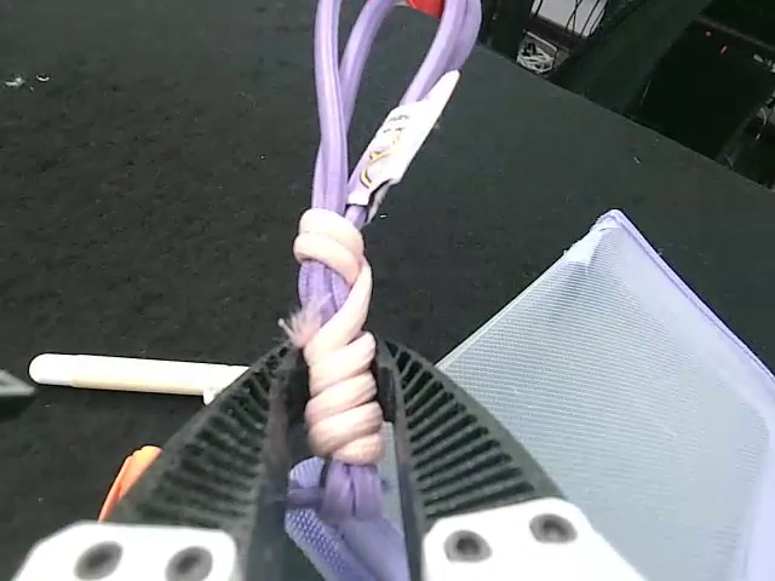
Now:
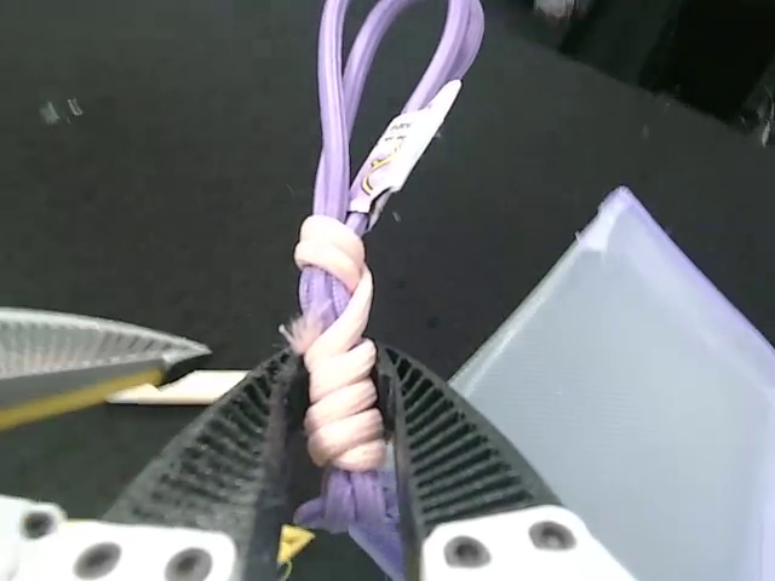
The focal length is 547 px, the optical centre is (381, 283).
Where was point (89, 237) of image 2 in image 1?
[52, 216]
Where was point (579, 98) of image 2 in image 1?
[570, 122]
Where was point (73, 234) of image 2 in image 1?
[35, 211]
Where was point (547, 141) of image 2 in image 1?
[540, 158]
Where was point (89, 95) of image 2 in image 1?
[65, 76]
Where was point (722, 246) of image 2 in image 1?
[713, 269]
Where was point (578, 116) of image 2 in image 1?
[569, 138]
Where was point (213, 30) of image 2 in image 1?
[203, 27]
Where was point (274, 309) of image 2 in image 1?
[254, 302]
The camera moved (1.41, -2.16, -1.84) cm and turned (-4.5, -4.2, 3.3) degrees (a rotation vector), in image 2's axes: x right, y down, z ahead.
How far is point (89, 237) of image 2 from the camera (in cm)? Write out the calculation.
In image 1: (52, 216)
Lens distortion: small
Without the rotation = (52, 216) rotated by (4.5, 4.2, -3.3) degrees = (97, 193)
Shift in y = 193 − 237 = -44 px
Pixels from centre = 193 − 283 = -90 px
Depth = (focal length × move down − pixels from centre × move ahead) / shift = (547 × (-2.16) − (-90) × (-1.84)) / (-44) = (-1181.52 − 165.6) / (-44) = -1347.12 / (-44) = 30.6 cm
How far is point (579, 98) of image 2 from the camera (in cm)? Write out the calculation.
In image 1: (570, 122)
Lens distortion: small
Without the rotation = (570, 122) rotated by (4.5, 4.2, -3.3) degrees = (611, 56)
Shift in y = 56 − 98 = -42 px
Pixels from centre = 56 − 283 = -227 px
Depth = (focal length × move down − pixels from centre × move ahead) / shift = (547 × (-2.16) − (-227) × (-1.84)) / (-42) = (-1181.52 − 417.68) / (-42) = -1599.2 / (-42) = 38.1 cm
